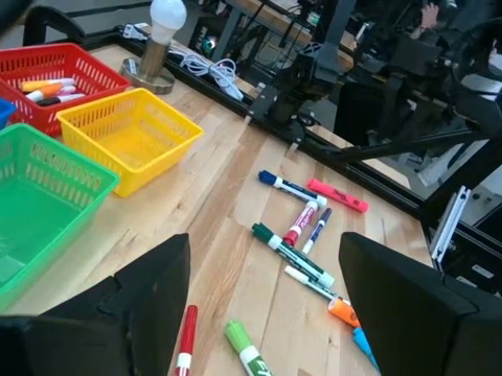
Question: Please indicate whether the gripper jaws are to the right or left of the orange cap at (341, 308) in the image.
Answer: Left

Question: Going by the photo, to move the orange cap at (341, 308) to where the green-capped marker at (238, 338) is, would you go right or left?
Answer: Left

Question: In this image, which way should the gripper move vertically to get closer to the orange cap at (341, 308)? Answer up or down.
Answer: Down

